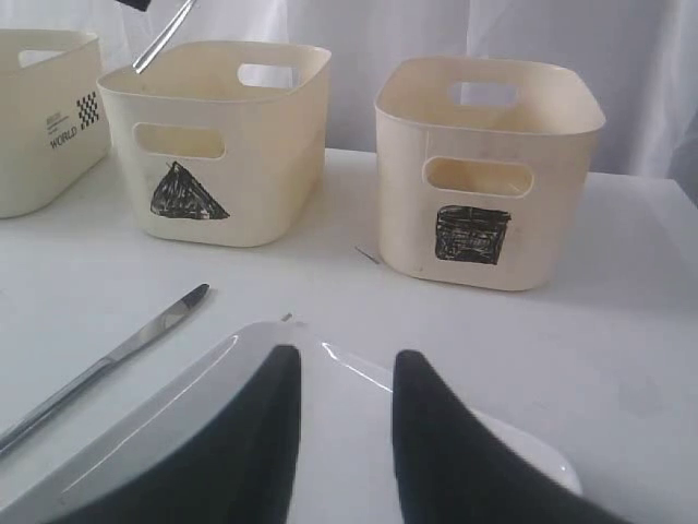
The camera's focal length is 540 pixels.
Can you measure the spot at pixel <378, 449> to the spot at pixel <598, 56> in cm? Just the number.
50.6
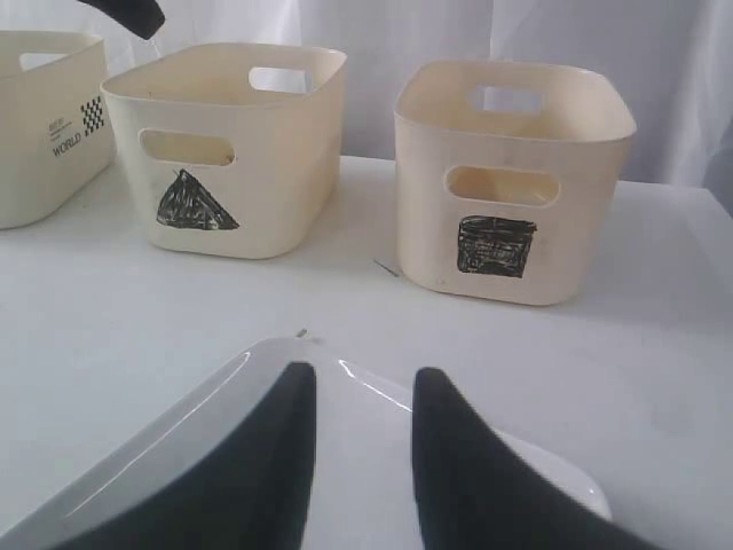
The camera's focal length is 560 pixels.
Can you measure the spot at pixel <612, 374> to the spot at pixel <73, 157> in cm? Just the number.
58.1
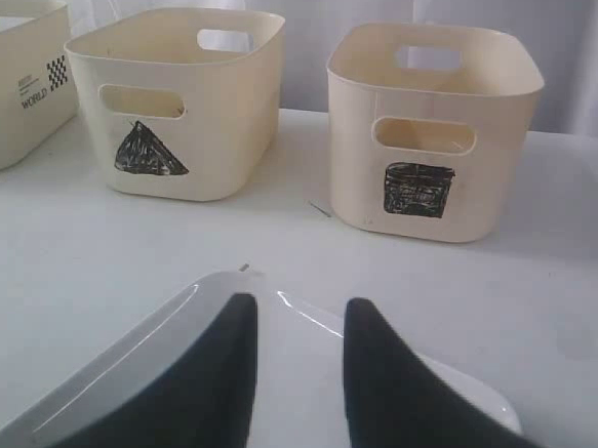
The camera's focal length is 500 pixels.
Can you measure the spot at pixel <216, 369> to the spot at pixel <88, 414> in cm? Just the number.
27.4
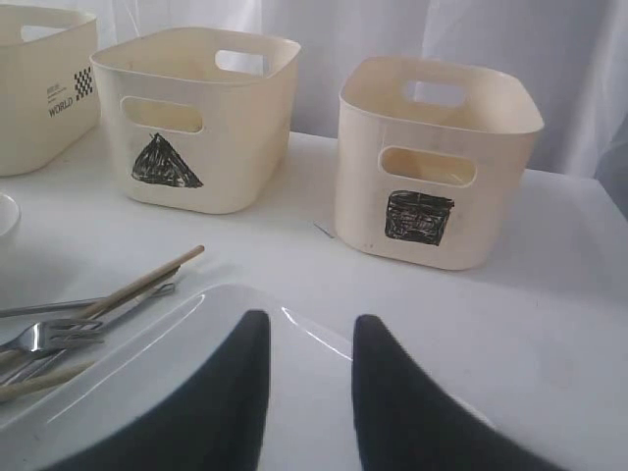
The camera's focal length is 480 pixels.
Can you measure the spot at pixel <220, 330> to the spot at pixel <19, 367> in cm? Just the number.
12.7
